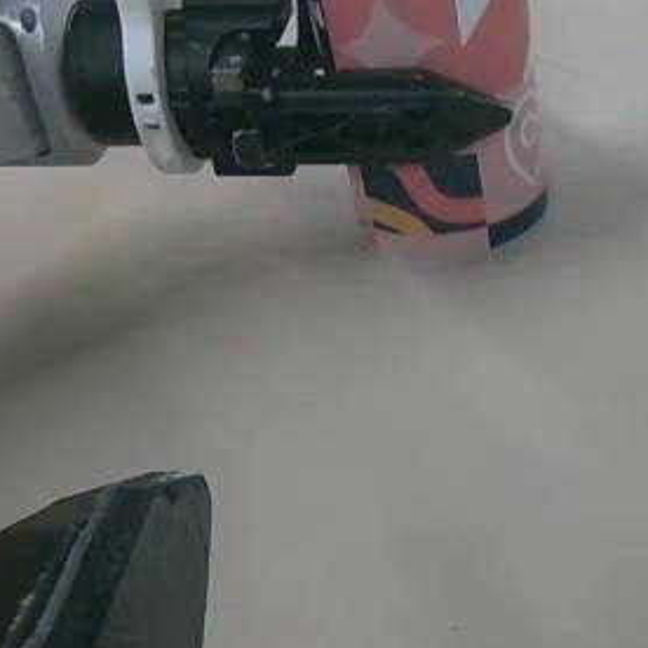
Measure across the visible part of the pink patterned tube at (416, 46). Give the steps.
Physical size ≈ 6.0 cm
Opposite edges: (330, 55), (529, 36)
Size in pixels = √((529 − 330)² + (55 − 36)²) = 200 px
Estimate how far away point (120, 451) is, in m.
0.266
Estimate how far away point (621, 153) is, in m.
0.344
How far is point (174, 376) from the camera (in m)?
0.291
